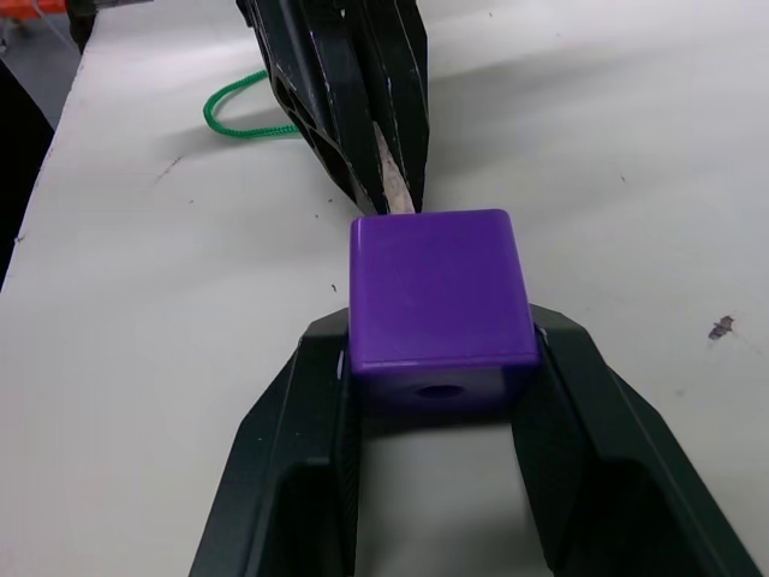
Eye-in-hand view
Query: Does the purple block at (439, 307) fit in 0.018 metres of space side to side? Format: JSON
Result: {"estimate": false}
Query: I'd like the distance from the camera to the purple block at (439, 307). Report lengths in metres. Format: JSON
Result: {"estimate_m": 0.073}
